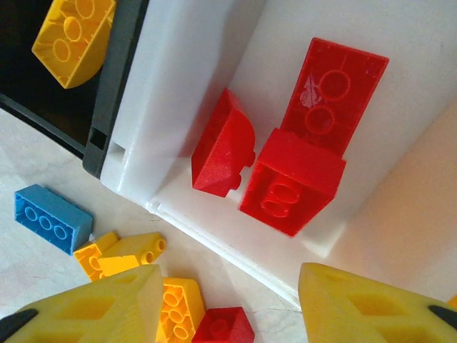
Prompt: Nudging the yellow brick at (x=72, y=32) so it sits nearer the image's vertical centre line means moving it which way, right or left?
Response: right

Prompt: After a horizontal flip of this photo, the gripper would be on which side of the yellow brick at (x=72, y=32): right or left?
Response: left

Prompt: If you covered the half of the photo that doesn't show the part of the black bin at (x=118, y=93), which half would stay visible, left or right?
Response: left

